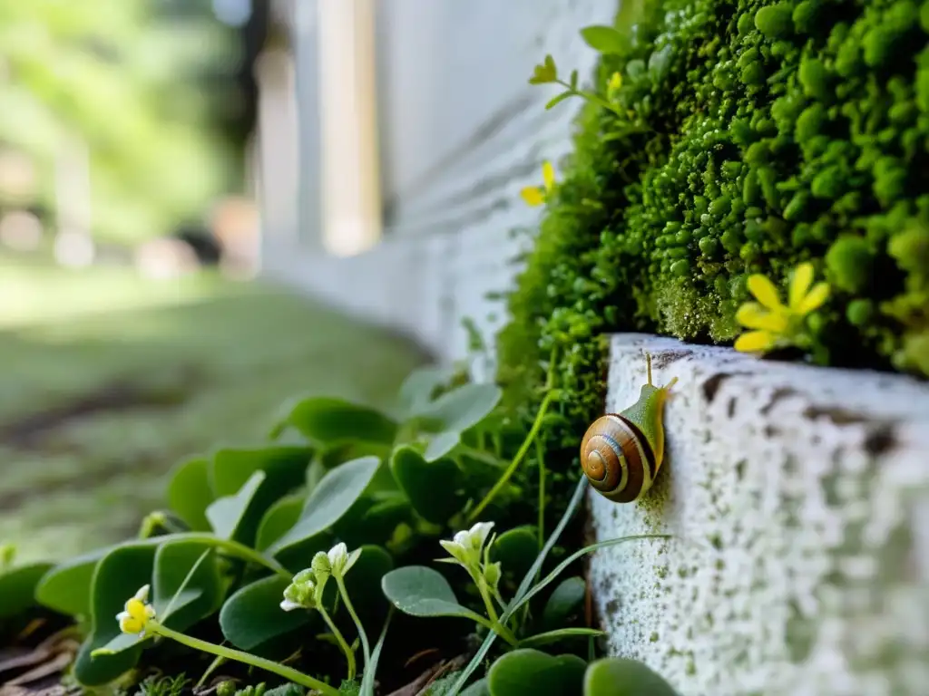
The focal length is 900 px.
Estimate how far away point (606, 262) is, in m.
0.237
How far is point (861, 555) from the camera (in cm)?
13.6
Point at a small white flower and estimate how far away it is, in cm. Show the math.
Position in the image: (468, 544)
Edge pixels: (453, 555), (493, 524)
Span in pixels = √((493 − 453)² + (555 − 524)²) = 51 px
Real span ≈ 1.1 cm
Depth = focal length × real span / span in pixels = 900 × 1.1 / 51 = 19.4 cm
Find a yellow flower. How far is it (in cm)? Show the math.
Position in the image: (777, 313)
Edge pixels: (736, 349), (812, 281)
Span in pixels = √((812 − 736)² + (349 − 281)²) = 102 px
Real span ≈ 1.8 cm
Depth = focal length × real span / span in pixels = 900 × 1.8 / 102 = 15.9 cm
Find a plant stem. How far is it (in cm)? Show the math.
Position in the image: (514, 460)
Edge pixels: (472, 522), (552, 394)
Span in pixels = √((552 − 472)² + (522 − 394)²) = 151 px
Real span ≈ 3.7 cm
Depth = focal length × real span / span in pixels = 900 × 3.7 / 151 = 22.1 cm
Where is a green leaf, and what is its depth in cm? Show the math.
Position in the image: (106, 609)
Edge pixels: (94, 685), (132, 542)
Span in pixels = √((132 − 94)² + (685 − 542)²) = 148 px
Real span ≈ 3.6 cm
Depth = focal length × real span / span in pixels = 900 × 3.6 / 148 = 21.9 cm
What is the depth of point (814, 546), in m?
0.142
